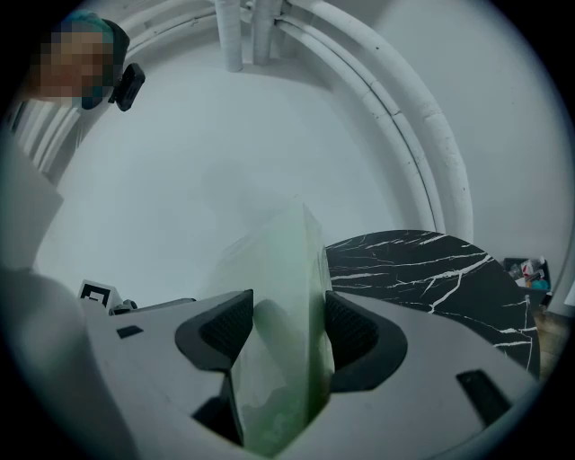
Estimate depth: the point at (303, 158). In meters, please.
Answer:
0.643 m.
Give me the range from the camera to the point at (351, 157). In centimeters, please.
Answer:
68.7 cm.
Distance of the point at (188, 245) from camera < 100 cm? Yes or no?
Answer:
Yes.
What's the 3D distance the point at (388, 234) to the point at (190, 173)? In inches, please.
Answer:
34.9 in.
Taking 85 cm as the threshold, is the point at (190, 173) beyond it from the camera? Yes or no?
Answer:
No.
